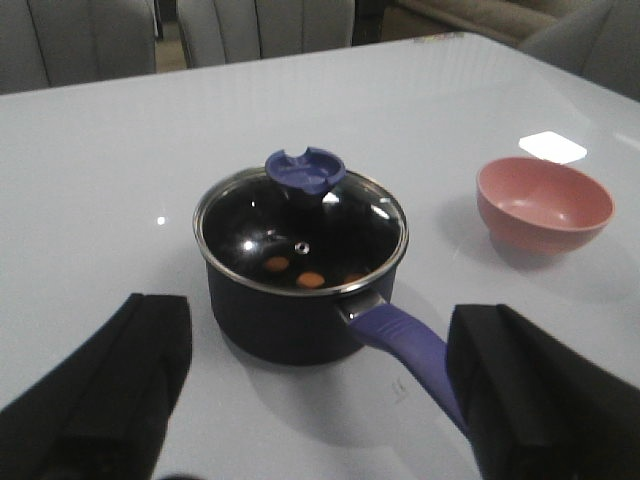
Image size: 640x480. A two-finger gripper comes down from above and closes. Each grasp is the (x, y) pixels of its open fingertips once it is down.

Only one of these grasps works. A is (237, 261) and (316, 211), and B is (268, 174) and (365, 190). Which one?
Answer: B

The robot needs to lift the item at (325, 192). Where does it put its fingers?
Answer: [[257, 204], [351, 183]]

